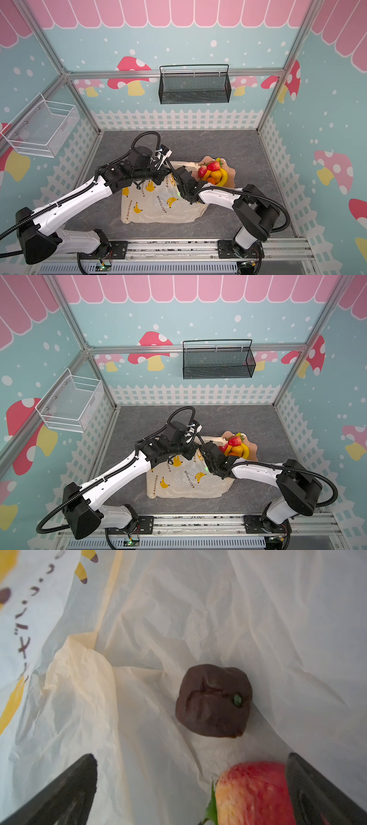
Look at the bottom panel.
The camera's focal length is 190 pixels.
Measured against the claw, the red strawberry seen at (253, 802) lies right.
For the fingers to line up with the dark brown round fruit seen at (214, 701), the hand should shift 0.7 in to the right.
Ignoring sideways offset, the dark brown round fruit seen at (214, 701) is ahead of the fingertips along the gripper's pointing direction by 2.1 in.
